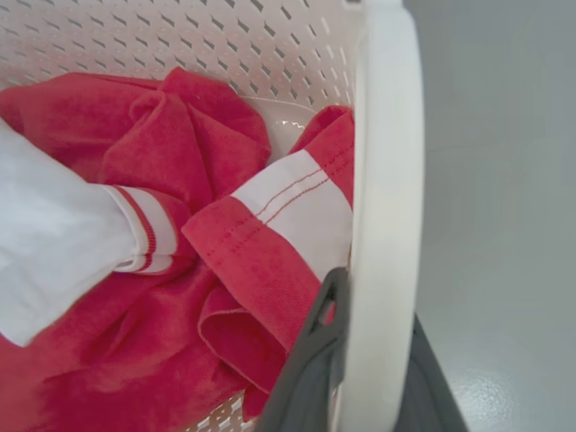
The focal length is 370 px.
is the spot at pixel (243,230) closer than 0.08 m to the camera No.
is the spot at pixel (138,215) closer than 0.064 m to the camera No.
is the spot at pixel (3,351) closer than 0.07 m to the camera No.
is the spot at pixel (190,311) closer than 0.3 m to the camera Yes.
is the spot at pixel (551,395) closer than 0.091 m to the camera No.
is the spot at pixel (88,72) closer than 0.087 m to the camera No.
